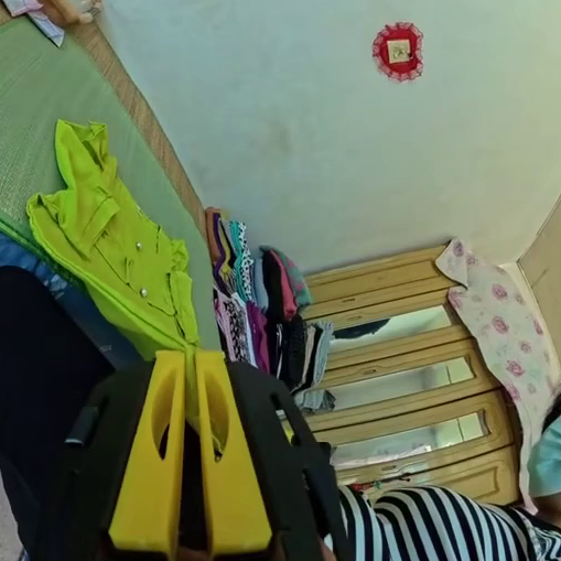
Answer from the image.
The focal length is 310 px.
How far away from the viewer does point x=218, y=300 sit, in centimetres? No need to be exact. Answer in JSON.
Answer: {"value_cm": 138}
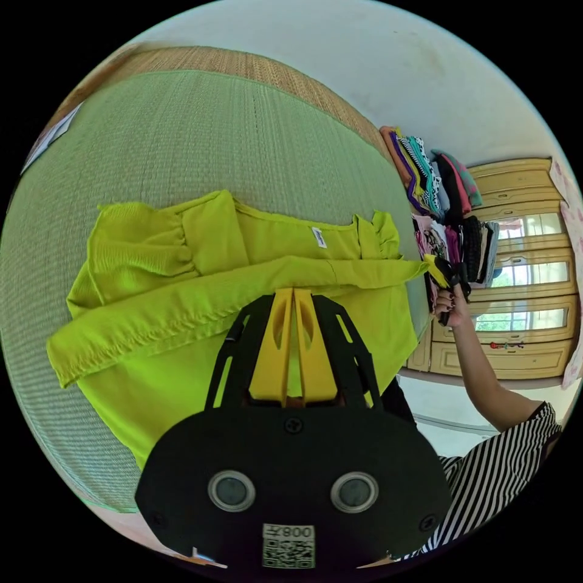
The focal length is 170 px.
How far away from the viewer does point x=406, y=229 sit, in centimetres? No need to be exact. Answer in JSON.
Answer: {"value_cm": 55}
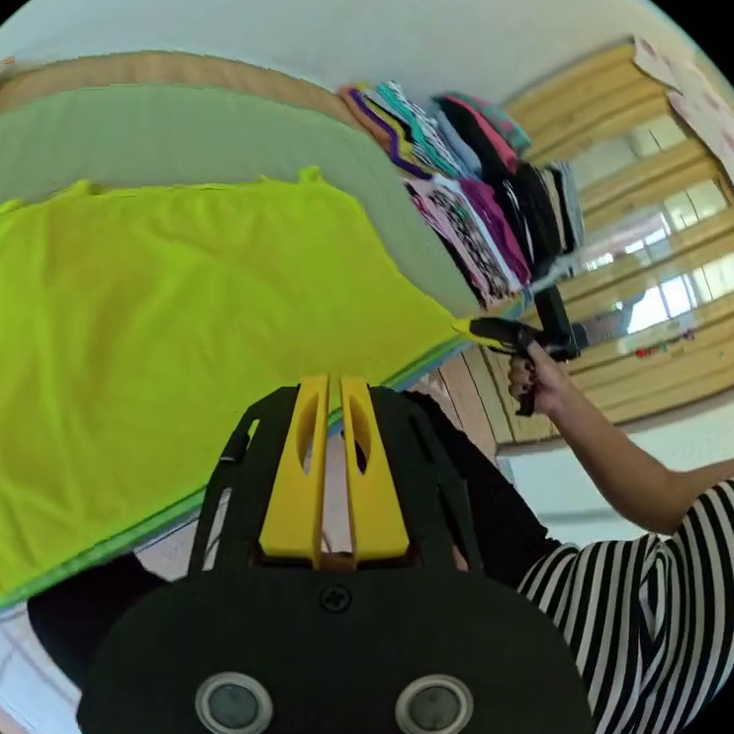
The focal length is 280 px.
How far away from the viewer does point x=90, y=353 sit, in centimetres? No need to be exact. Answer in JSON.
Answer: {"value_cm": 14}
